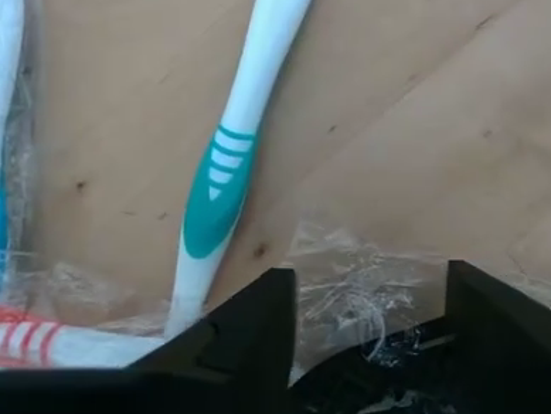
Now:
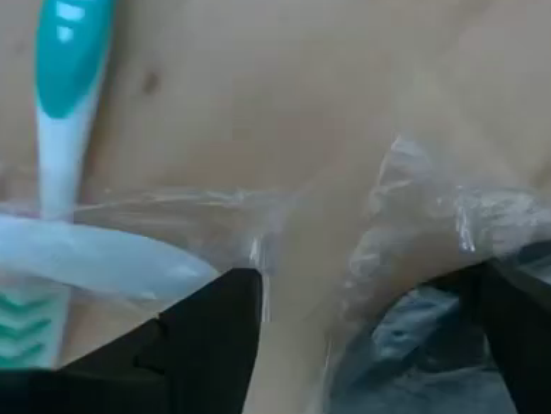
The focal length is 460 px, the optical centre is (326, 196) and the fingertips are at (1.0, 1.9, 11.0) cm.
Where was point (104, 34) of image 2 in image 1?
[241, 198]
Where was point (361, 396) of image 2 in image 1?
out of view
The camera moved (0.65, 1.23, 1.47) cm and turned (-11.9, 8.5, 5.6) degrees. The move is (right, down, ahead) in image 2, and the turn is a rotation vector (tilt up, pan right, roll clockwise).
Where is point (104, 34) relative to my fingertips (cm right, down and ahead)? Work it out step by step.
Same point in image 1: (241, 198)
Lens distortion: small
With the camera's turn undone = (241, 198) rotated by (11.9, -8.5, -5.6) degrees = (161, 112)
Disparity in y = 112 - 34 = 78 px
Pixels from centre = 112 - 196 = -84 px
Depth = (focal length * move down - pixels from centre * move ahead) / disparity = (460 * 1.23 - (-84) * 1.47) / 78 = (565.8 - (-123.48)) / 78 = 689.28 / 78 = 8.8 cm
Right of the camera = (x - centre x) * depth / focal length = (104 - 326) * 8.8 / 460 = -4.2 cm
Down from the camera = (y - centre y) * depth / focal length = (34 - 196) * 8.8 / 460 = -3.1 cm
From the fingertips = (right, down, depth) - fingertips = (-4.2, -3.1, 8.8) - (1.0, 1.9, 11.0) = (-5.2, -5.0, -2.2) cm
Would the fingertips close on that exact spot? no
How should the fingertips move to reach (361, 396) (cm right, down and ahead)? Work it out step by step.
Same point in image 1: out of view, so can't triangulate
Depth: about 11.2 cm
Right of the camera = (x - centre x) * depth / focal length = (361 - 326) * 11.2 / 460 = 0.9 cm
Down from the camera = (y - centre y) * depth / focal length = (396 - 196) * 11.2 / 460 = 4.9 cm
From the fingertips = (right, down, depth) - fingertips = (0.9, 4.9, 11.2) - (1.0, 1.9, 11.0) = (-0.1, 3.0, 0.2) cm
Would the fingertips close on that exact spot? no
